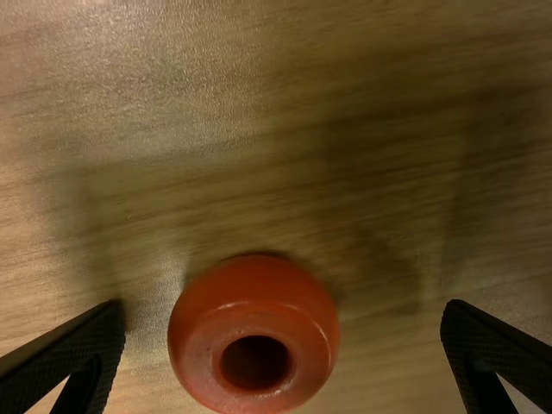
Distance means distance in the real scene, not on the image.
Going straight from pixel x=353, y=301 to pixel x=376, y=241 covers 2.0 centimeters.
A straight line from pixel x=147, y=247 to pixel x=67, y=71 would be 4.4 centimeters long.
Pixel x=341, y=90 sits 7.6 centimeters from the camera.
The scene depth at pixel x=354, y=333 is 10.2 centimeters.
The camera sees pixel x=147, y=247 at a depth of 8.7 centimeters.
